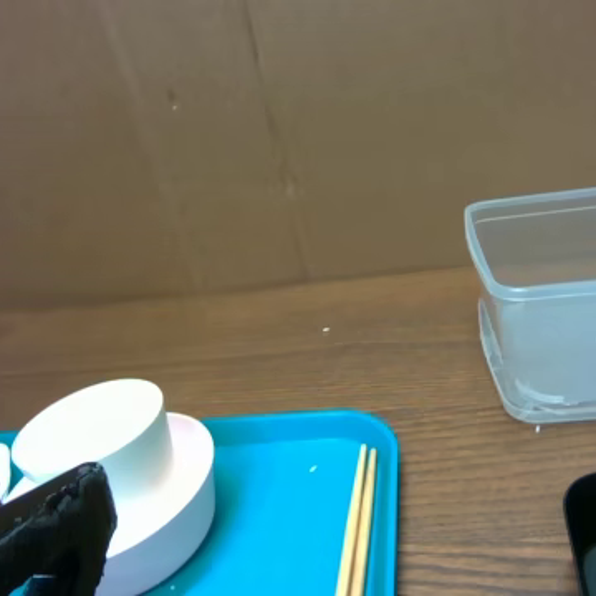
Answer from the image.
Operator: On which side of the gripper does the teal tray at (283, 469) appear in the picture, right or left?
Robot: left
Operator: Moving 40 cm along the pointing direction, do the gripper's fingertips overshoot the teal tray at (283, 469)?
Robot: Yes
